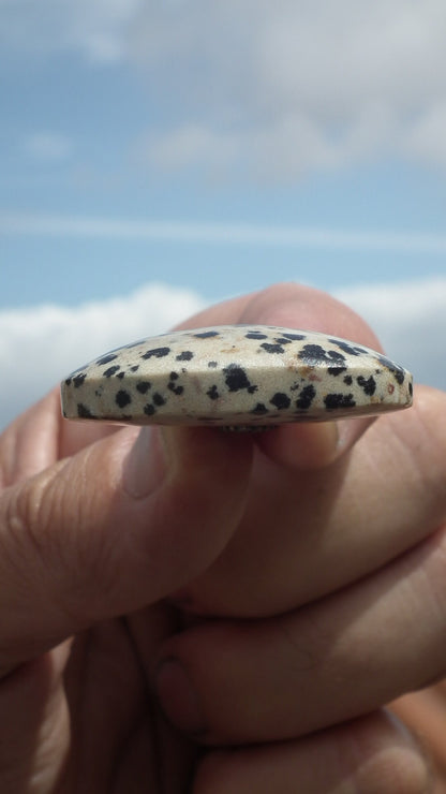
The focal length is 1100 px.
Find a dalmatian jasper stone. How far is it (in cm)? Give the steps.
Location: (235, 380)
Edge pixels: (64, 383), (409, 373)
Apparent size = √((409 - 64)² + (383 - 373)²) = 345 px
Actual size ≈ 3.9 cm
Depth = focal length × actual size / apparent size = 1100 × 3.9 / 345 = 12.4 cm
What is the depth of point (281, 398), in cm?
12.2
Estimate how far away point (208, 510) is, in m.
0.147
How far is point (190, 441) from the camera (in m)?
0.142
